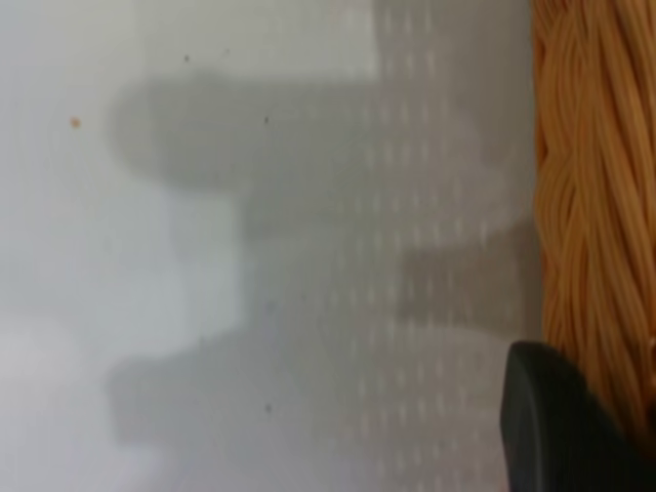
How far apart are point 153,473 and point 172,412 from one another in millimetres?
18

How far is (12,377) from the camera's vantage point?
18.0cm

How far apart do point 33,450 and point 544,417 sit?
0.144 meters

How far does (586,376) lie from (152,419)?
119 millimetres

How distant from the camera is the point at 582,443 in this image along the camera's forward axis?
9.3cm

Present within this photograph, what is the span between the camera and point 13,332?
0.178 m

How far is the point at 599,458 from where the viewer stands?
0.089m

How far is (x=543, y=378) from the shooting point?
11.3 cm

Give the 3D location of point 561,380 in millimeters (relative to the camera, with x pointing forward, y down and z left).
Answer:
(112, 23, -40)

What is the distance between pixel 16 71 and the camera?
0.564 feet

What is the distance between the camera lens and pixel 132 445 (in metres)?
0.180

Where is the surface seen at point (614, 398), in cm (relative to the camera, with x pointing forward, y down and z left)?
(10.8, 2.5, -4.7)

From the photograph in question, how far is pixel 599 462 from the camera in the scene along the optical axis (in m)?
0.088

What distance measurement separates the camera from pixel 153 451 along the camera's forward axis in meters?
0.181

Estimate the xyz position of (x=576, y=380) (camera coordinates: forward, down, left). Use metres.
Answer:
(0.113, 0.023, -0.043)
